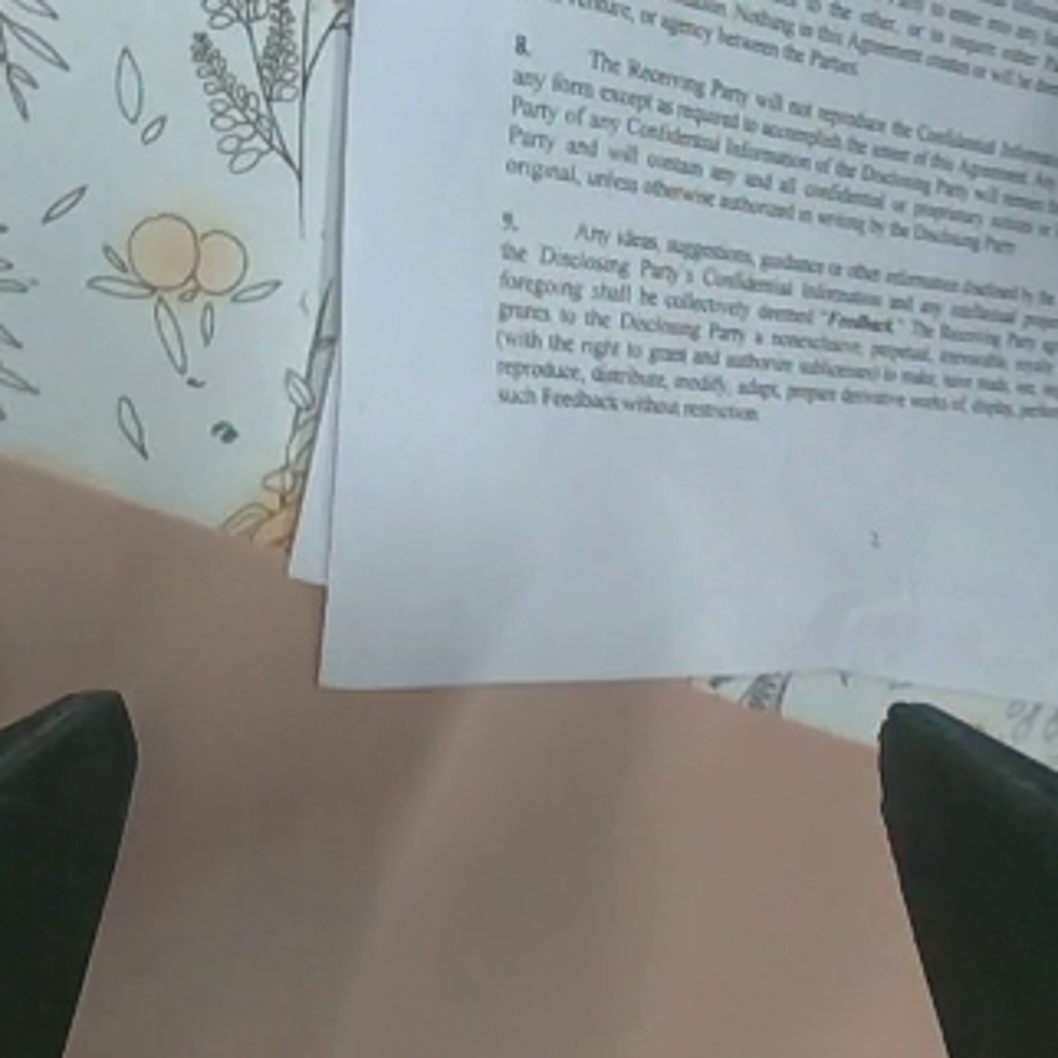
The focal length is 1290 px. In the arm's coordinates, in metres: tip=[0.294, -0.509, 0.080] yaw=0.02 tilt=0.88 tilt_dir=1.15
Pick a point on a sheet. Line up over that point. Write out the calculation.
Sheet: pixel (826, 323)
Going straight down, the gripper lands at: (348, 660)
Gap right in the picture ≈ 0.087 m
Gap up in the picture ≈ 0.054 m
Picture right, in the arm's axes = (cos(yaw), sin(yaw)) = (cos(0.02), sin(0.02)) = (1.000, 0.020)
Picture up, in the arm's axes = (-sin(yaw), cos(yaw)) = (-0.020, 1.000)
Move = gap right · picture right + gap up · picture up = 0.087 · (1.000, 0.020) + 0.054 · (-0.020, 1.000) = (0.086, 0.056) m
Goal = tip + move = (0.294, -0.509) + (0.086, 0.056) = (0.380, -0.453) m
Length of the move = √(0.086² + 0.056²) = 0.103 m
Lined up to begin with (within 0.02 m)? 0.103 ≥ 0.02, so no
